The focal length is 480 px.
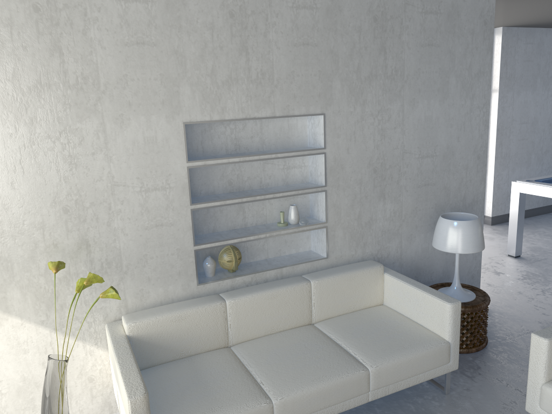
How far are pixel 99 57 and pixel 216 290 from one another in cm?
149

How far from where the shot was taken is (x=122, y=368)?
2222mm

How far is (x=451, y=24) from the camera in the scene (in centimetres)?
340

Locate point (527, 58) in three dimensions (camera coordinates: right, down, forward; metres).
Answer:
(3.21, -1.89, 6.09)

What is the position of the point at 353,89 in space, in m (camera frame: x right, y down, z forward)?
(0.51, -0.78, 3.15)

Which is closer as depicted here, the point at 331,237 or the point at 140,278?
the point at 140,278

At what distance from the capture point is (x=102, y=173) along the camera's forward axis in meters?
2.57

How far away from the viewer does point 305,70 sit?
2.98 m

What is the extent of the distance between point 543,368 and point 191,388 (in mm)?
1734

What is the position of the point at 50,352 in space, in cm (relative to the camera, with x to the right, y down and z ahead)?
(-124, 80, 262)

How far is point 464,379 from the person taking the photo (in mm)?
3019

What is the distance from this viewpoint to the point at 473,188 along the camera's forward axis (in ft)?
12.5

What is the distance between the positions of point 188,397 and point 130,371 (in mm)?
327

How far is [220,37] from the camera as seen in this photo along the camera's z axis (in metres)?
2.71

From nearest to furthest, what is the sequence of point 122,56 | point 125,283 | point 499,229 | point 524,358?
point 122,56 < point 125,283 < point 524,358 < point 499,229

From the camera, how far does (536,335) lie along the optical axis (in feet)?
7.70

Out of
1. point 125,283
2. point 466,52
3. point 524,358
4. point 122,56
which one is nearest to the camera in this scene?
point 122,56

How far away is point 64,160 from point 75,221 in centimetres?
33

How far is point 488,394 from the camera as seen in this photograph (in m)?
2.85

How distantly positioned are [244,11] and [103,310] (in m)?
1.89

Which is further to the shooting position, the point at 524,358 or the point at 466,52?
the point at 466,52

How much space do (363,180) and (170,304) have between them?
1.53m

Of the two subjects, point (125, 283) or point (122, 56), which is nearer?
point (122, 56)
